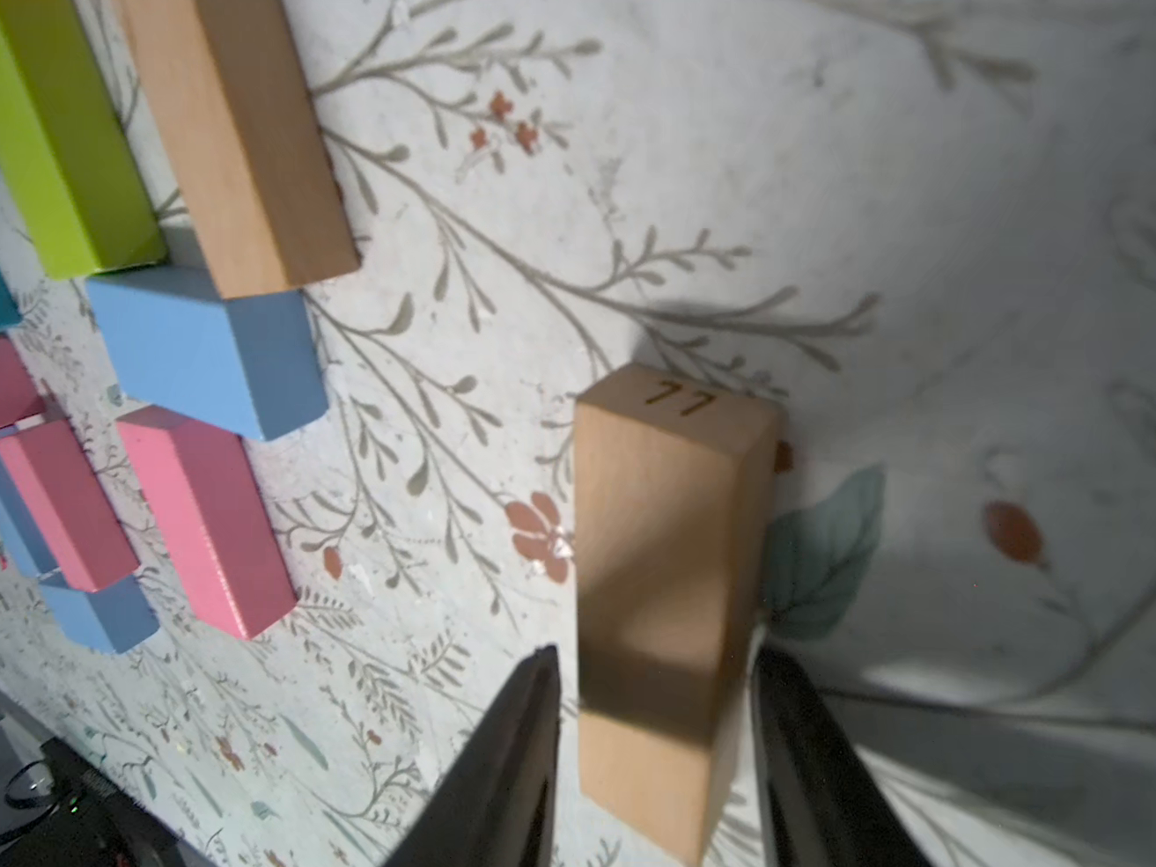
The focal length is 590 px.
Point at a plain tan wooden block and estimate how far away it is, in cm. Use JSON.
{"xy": [674, 444], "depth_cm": 7.3}
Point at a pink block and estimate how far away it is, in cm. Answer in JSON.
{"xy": [187, 459], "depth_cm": 14.7}
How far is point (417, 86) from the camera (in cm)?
9.3
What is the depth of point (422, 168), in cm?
9.8
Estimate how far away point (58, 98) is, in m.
0.127
